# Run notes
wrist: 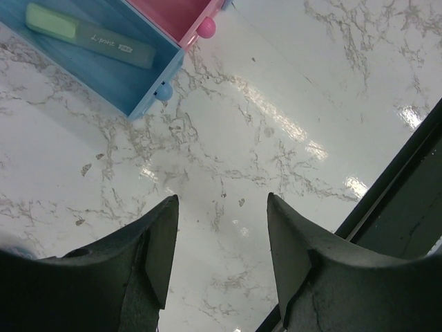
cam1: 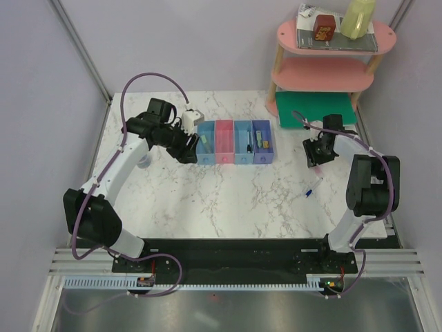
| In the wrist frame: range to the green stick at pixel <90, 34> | 25.6 cm |
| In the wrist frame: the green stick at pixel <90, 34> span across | 2.5 cm |
